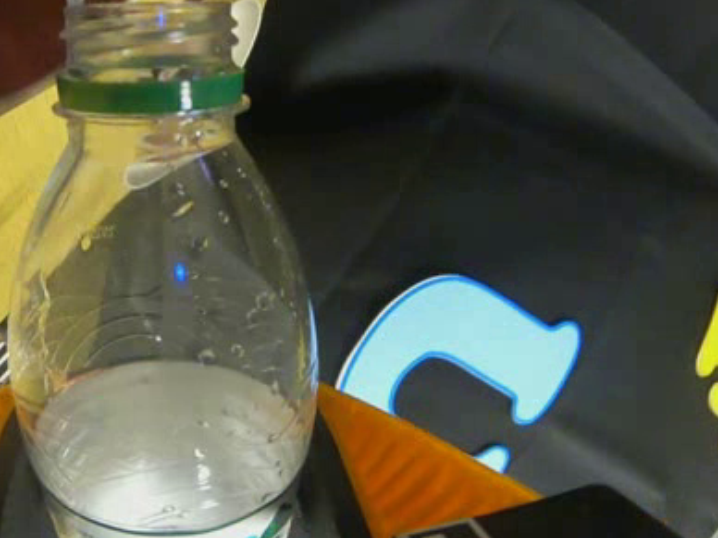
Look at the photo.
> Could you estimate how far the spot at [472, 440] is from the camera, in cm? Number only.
73.8
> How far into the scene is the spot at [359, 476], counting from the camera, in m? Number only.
0.112
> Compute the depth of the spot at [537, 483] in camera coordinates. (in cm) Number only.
76.6
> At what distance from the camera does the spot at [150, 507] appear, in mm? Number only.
103
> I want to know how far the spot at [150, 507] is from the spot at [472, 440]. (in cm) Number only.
69.2
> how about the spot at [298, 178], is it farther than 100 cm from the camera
No.
